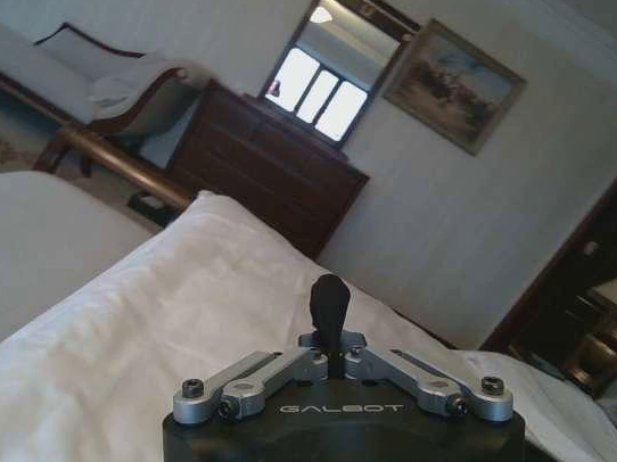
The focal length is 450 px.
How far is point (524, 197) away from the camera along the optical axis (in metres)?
3.324

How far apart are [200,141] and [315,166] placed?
0.745 m

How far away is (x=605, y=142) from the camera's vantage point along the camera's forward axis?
3.224 meters

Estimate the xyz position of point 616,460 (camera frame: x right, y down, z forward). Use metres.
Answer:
(0.808, 0.602, 1.169)

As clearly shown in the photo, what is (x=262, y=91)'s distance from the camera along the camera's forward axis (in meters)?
3.181

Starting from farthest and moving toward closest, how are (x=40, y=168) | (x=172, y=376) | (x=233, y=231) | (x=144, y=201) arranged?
(x=144, y=201)
(x=40, y=168)
(x=233, y=231)
(x=172, y=376)

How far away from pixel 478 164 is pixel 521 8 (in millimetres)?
1064

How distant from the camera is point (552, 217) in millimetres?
3351

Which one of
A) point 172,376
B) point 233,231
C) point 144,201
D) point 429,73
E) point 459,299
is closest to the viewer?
point 172,376

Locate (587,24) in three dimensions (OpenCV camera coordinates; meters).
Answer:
(1.865, -1.379, 3.018)

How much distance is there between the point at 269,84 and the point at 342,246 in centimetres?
129.2

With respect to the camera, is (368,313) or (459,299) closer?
(368,313)

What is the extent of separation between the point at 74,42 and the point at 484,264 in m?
3.355

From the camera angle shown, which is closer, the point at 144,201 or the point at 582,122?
the point at 144,201

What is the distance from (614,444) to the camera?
4.216ft

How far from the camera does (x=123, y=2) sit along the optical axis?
3.103 m

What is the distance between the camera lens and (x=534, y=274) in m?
3.448

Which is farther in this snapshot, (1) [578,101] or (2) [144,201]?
(1) [578,101]

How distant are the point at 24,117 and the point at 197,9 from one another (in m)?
1.351

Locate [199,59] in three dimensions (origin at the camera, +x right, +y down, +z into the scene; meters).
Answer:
(-0.766, -1.207, 3.170)

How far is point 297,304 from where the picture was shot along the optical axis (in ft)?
3.305

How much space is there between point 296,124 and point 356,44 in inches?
26.68

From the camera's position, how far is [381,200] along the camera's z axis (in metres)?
3.361
